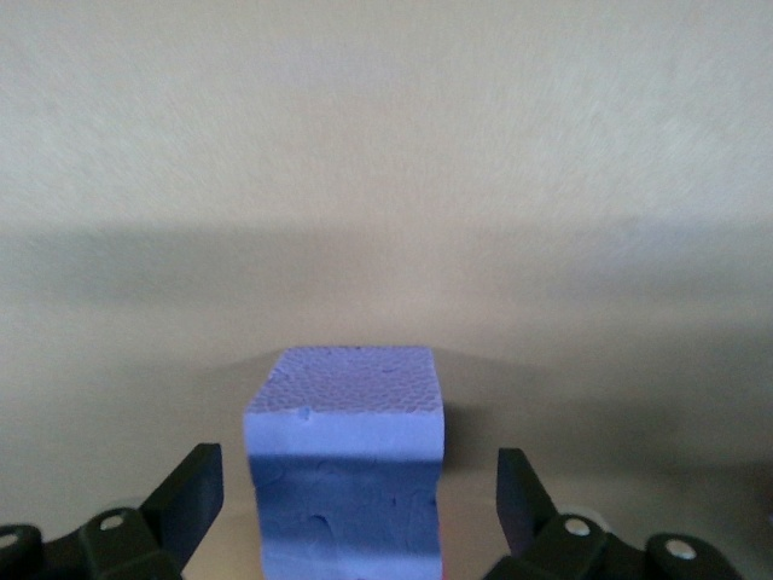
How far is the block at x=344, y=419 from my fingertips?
4.5 centimeters.

